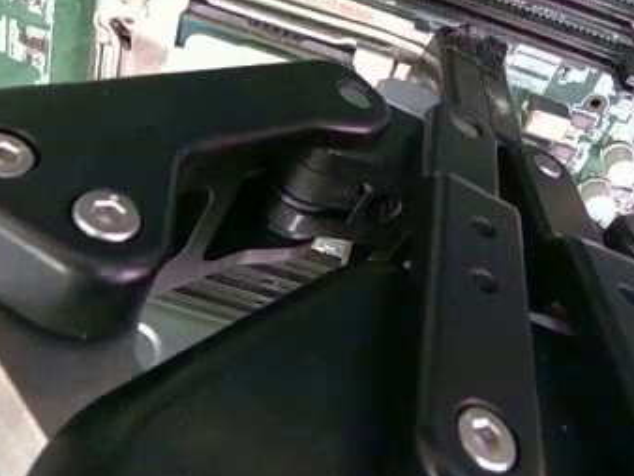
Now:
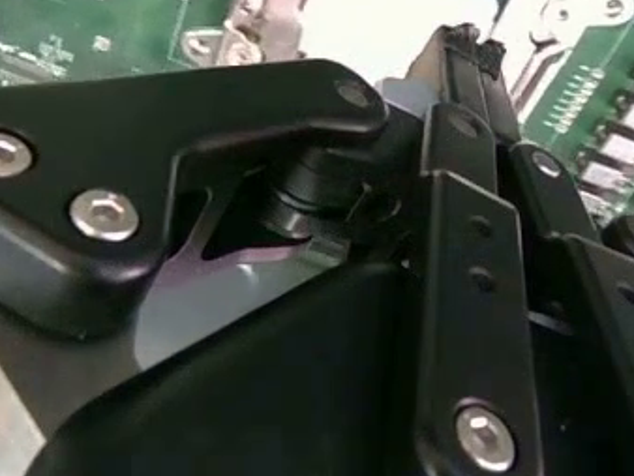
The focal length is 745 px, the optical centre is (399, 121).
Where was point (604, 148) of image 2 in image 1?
hidden
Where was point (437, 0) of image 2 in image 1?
hidden
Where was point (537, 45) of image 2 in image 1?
hidden
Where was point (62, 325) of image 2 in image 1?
on the gripper
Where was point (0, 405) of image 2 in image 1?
on the gripper
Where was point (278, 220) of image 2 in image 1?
on the gripper
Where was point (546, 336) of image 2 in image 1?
on the gripper
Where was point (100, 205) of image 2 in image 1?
on the gripper
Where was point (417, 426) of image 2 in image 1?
on the gripper
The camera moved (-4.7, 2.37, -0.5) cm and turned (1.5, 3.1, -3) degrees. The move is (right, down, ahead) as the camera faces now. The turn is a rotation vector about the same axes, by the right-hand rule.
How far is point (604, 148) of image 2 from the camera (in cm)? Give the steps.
Match in image 1: hidden, so can't triangulate
Estimated depth ≈ 20.2 cm
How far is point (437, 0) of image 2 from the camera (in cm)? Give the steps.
Match in image 1: hidden, so can't triangulate
Estimated depth ≈ 18.1 cm
